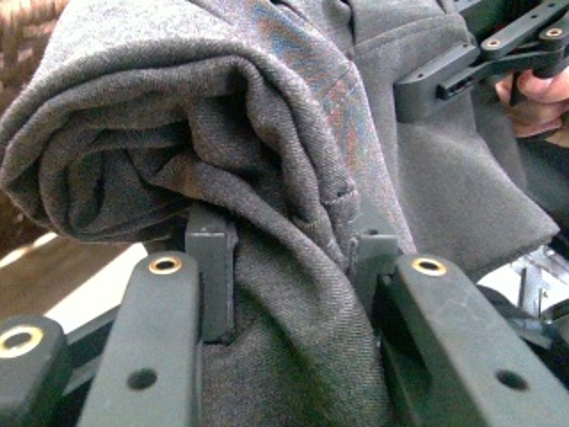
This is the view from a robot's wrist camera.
Estimate depth: pixel (280, 161). Give it in cm.
=> ~9.3 centimetres
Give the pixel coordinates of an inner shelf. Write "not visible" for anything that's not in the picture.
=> not visible
What distance separates pixel (223, 383) from the dark grey woven-cloth garment at (230, 134)? Give it in cm. Write "not visible" for anything that's not in the picture.
=> ~5.7 centimetres
